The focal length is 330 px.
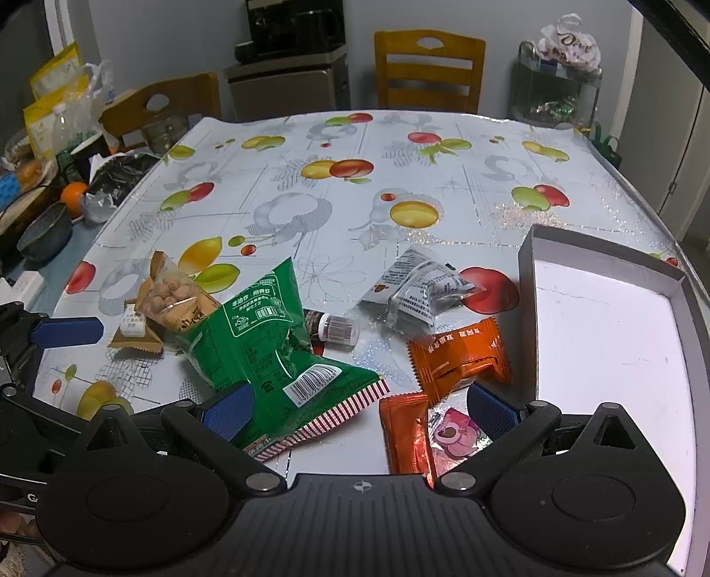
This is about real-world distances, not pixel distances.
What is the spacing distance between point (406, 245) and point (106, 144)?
651 millimetres

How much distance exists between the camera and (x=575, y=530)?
0.117ft

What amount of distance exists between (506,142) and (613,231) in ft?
0.855

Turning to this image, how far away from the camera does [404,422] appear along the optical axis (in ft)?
0.680

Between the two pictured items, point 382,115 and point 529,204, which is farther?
point 382,115

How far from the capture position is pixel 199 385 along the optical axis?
0.789 feet

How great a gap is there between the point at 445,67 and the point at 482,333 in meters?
1.242

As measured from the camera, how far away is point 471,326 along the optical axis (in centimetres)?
23.8

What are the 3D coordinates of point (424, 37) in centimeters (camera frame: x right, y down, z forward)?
(23.6, -103.0, 94.9)

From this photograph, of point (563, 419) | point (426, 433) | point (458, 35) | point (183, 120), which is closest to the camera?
point (563, 419)

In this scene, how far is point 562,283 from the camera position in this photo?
249 mm

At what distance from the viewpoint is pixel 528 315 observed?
8.53 inches

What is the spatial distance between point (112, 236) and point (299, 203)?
11.92 inches

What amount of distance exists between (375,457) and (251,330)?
114 mm

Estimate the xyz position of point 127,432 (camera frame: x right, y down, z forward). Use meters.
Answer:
(-0.059, 0.032, 0.063)

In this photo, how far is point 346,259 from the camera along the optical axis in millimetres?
322

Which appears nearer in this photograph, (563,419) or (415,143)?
(563,419)

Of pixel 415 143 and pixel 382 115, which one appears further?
pixel 382 115

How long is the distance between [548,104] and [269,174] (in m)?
1.267

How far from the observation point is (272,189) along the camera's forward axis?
1.374ft

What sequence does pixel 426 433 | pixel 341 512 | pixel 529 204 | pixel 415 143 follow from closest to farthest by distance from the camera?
pixel 341 512 < pixel 426 433 < pixel 529 204 < pixel 415 143

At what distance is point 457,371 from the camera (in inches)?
8.48

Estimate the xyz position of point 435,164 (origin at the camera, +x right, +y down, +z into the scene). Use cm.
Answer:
(10.5, -20.3, 44.0)
